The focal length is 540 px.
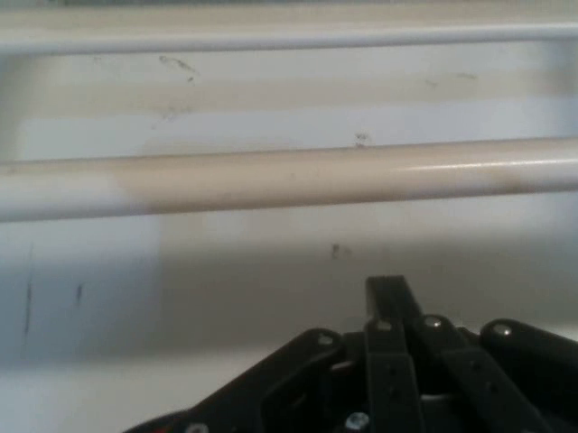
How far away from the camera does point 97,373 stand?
0.263 meters

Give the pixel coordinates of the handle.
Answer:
[290,176]

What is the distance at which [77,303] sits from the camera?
27.8 centimetres

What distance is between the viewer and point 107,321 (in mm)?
275

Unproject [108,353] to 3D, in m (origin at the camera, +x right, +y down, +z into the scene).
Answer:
(-0.088, 0.067, 0.268)

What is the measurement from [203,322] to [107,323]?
48 millimetres

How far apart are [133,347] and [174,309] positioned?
0.026 metres

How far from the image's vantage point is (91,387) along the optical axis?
0.853ft

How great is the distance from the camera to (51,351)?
0.876 feet

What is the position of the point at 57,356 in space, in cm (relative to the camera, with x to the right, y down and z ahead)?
(-11.2, 6.8, 26.6)

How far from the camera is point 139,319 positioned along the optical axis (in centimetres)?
27.6

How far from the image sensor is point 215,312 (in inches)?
10.99

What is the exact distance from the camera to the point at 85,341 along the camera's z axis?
0.885ft
